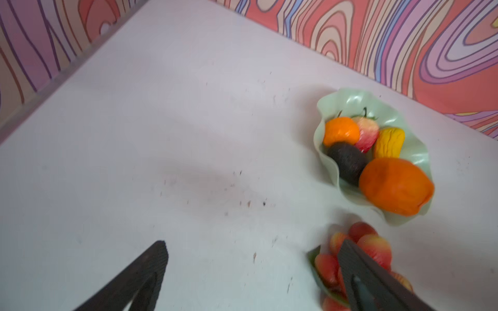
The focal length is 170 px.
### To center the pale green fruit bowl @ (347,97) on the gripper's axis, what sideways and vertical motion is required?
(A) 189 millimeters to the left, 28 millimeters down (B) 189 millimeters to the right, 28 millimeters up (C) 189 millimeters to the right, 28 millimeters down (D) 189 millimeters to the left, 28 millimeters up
B

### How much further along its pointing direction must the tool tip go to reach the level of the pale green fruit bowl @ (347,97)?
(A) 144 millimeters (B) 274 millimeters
B

